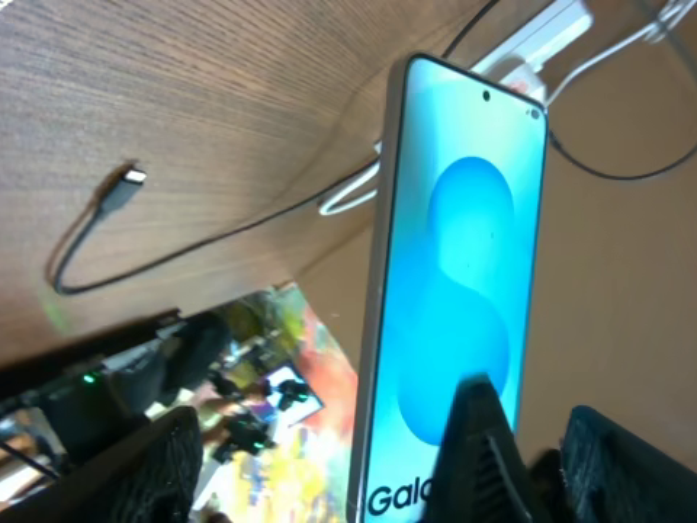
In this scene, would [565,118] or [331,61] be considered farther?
[565,118]

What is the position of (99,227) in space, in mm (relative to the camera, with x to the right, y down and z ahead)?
(-142, -20, 282)

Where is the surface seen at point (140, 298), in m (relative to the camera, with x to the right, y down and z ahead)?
(-0.199, 0.036, 0.469)

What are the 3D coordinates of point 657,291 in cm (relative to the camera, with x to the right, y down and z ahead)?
(49.7, 4.8, 71.5)

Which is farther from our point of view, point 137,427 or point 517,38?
point 137,427

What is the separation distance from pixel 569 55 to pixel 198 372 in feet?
5.372

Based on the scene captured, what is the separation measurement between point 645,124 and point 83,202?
74.6cm

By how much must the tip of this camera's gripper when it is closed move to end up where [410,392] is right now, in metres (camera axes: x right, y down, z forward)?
(0.013, 0.007, 0.051)

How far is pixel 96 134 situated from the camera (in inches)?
7.97

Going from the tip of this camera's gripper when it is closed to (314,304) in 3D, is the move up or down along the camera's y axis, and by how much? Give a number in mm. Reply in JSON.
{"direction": "down", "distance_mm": 55}

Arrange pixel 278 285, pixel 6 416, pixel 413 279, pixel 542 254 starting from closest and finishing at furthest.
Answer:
pixel 413 279, pixel 6 416, pixel 542 254, pixel 278 285

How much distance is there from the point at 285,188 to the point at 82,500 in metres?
0.359

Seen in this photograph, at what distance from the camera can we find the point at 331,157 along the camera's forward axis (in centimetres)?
40.5

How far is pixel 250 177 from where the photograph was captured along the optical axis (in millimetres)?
343

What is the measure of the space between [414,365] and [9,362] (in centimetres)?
41.1

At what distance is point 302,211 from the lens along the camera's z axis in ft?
1.691

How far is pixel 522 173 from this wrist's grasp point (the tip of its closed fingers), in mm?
96

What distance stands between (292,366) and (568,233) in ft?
7.037

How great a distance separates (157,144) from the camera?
0.236m

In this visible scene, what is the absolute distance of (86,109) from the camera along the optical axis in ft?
0.609

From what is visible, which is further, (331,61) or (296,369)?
(296,369)

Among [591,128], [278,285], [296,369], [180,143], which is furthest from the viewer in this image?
[296,369]

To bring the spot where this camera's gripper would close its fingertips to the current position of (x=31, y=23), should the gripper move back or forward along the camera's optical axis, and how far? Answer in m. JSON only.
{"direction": "forward", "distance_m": 0.046}

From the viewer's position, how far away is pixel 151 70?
18.5 cm

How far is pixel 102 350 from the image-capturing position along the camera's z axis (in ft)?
1.673

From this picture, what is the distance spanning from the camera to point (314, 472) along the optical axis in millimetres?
2788

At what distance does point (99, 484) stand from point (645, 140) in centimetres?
81.3
